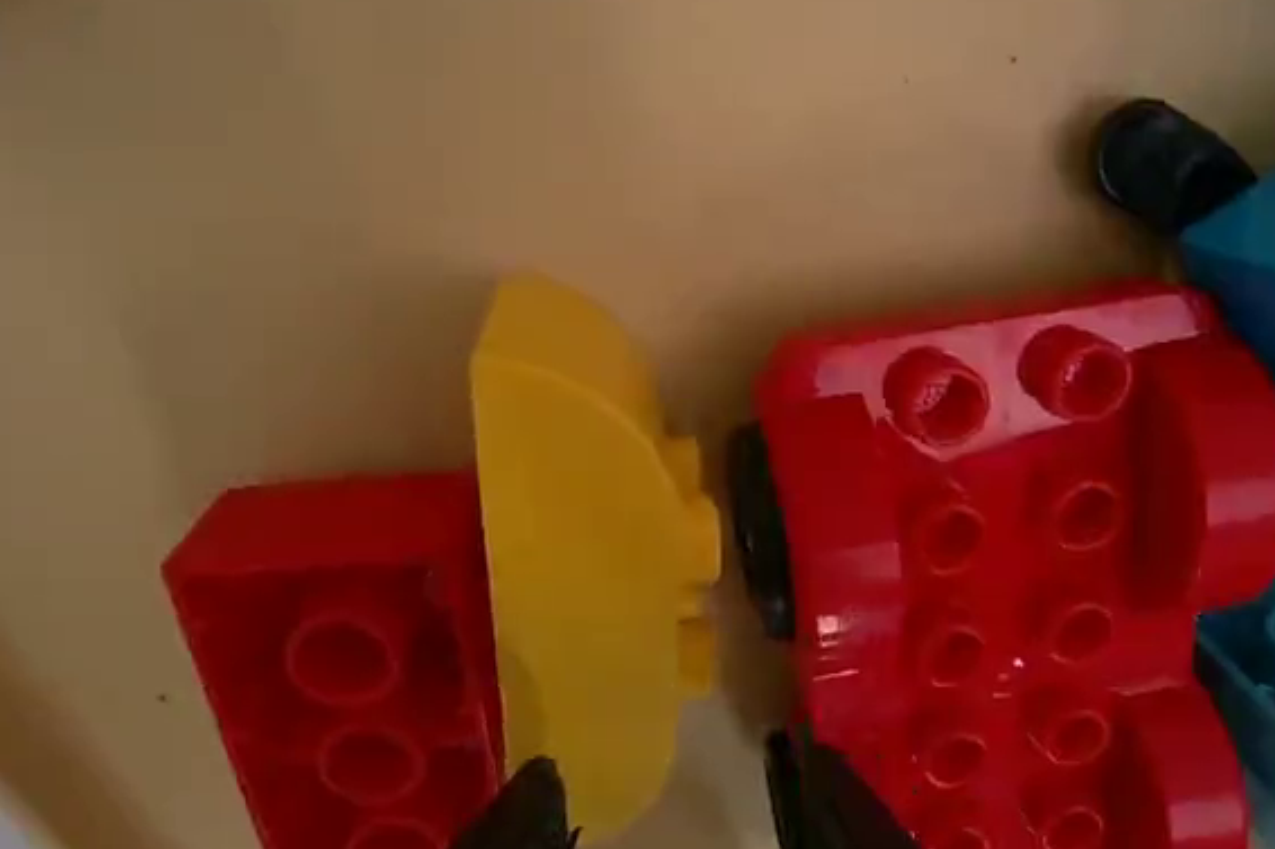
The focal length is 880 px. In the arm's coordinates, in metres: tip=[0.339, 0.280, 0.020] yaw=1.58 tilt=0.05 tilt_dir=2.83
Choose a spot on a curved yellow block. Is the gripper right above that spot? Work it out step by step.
Curved yellow block: at (584, 561)
Where the gripper would land: (682, 749)
Error right in the image ≈ -0.011 m
Error up in the image ≈ 0.026 m
Image right, in the arm's axes = (cos(yaw), sin(yaw)) = (cos(1.58), sin(1.58)) = (-0.009, 1.000)
Image up, in the arm's axes = (-sin(yaw), cos(yaw)) = (-1.000, -0.009)
Move = error right × image right + error up × image up = -0.011 × (-0.009, 1.000) + 0.026 × (-1.000, -0.009) = (-0.026, -0.011) m
Goal = tip + move = (0.339, 0.280) + (-0.026, -0.011) = (0.313, 0.269) m
Distance to move = √((-0.026)² + (-0.011)²) = 0.028 m
Lined up (within 0.02 m)? 0.028 ≥ 0.02, so no
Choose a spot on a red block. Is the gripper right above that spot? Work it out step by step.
Red block: at (354, 717)
Where the gripper would land: (682, 749)
Error right in the image ≈ -0.038 m
Error up in the image ≈ 0.005 m
Image right, in the arm's axes = (cos(yaw), sin(yaw)) = (cos(1.58), sin(1.58)) = (-0.009, 1.000)
Image up, in the arm's axes = (-sin(yaw), cos(yaw)) = (-1.000, -0.009)
Move = error right × image right + error up × image up = -0.038 × (-0.009, 1.000) + 0.005 × (-1.000, -0.009) = (-0.005, -0.038) m
Goal = tip + move = (0.339, 0.280) + (-0.005, -0.038) = (0.334, 0.242) m
Distance to move = √((-0.005)² + (-0.038)²) = 0.038 m
Lined up (within 0.02 m)? 0.038 ≥ 0.02, so no
